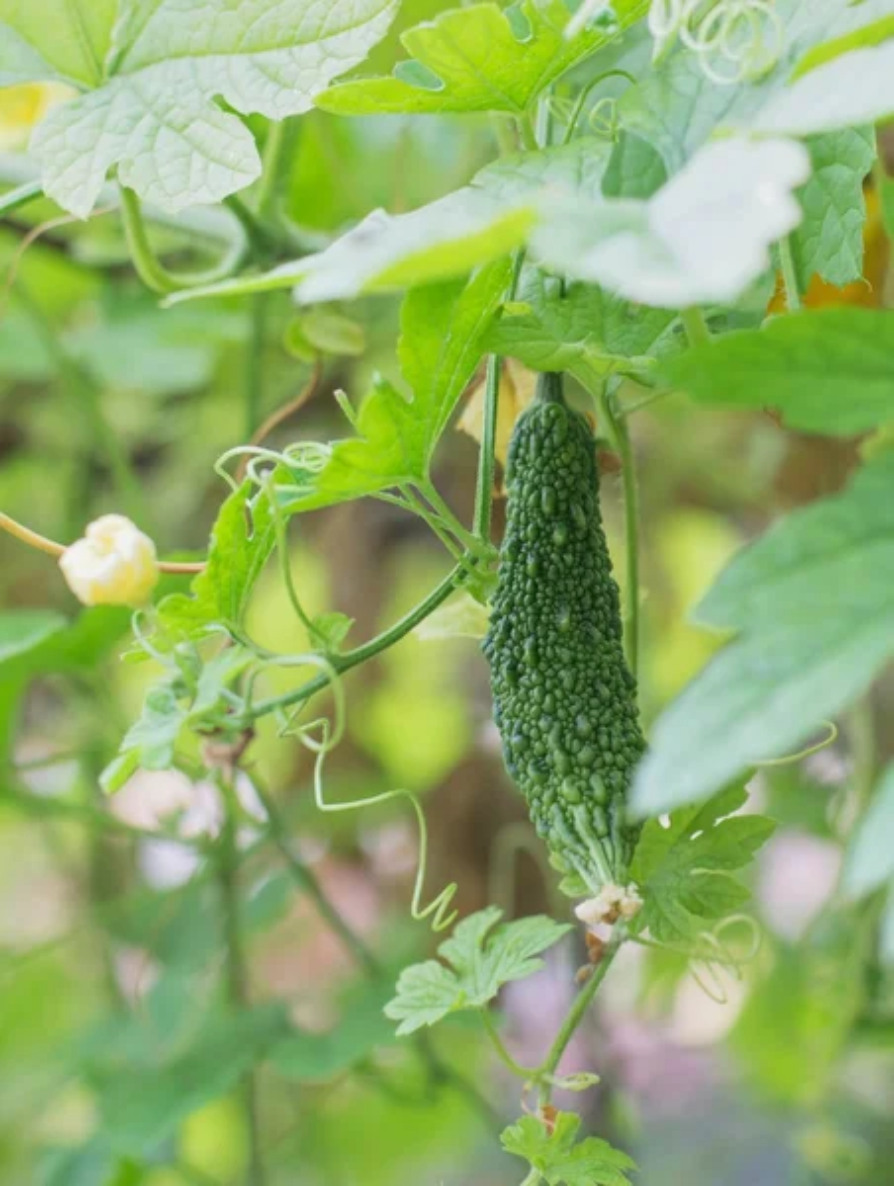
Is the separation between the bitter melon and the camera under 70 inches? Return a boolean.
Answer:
true
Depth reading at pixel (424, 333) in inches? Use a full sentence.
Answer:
The camera sees pixel (424, 333) at a depth of 28.7 inches.
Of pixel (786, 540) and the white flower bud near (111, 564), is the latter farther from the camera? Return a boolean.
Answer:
true
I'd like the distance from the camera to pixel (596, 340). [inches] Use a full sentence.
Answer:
Relative to the camera, pixel (596, 340) sits at a depth of 30.2 inches.
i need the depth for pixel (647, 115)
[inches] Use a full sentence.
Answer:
The camera is separated from pixel (647, 115) by 27.8 inches.
